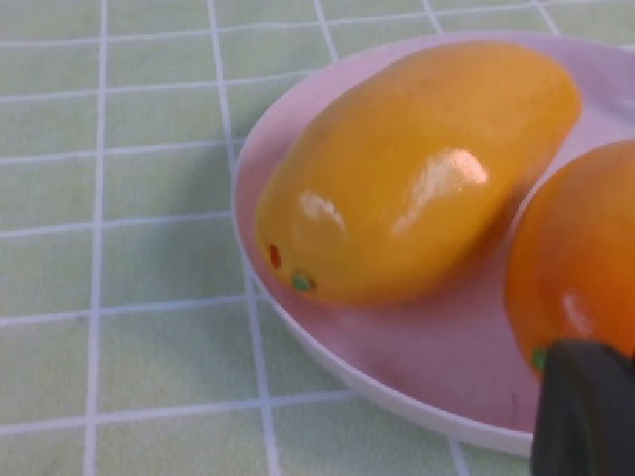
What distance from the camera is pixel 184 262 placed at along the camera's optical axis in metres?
0.30

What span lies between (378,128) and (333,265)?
0.04 m

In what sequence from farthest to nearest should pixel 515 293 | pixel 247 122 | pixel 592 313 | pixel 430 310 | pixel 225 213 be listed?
pixel 247 122 > pixel 225 213 > pixel 430 310 > pixel 515 293 > pixel 592 313

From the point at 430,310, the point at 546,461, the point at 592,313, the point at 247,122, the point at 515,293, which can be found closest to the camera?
the point at 546,461

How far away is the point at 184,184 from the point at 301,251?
0.298 feet

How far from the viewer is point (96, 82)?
0.37 metres

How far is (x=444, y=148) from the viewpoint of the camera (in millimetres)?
256

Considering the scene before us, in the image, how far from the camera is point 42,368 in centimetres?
26.6

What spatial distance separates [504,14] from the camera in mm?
413

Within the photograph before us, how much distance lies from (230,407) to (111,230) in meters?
0.08

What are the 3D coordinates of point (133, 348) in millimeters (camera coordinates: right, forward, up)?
(-54, 272, -33)

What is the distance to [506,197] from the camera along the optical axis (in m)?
0.26

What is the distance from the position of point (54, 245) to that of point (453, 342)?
0.13m

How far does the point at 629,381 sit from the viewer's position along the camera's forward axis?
0.10m

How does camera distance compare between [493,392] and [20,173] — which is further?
[20,173]

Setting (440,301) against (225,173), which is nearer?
(440,301)

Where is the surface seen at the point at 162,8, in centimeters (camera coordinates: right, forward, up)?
(-6.9, 41.4, 10.3)

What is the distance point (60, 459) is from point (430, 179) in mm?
123

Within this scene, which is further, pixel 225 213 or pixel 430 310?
pixel 225 213

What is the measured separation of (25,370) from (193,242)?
0.07 m

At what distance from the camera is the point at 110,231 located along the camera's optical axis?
0.31 metres

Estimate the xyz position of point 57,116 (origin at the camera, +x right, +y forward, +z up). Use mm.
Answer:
(-100, 354, 47)

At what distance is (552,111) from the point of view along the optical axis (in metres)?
0.29
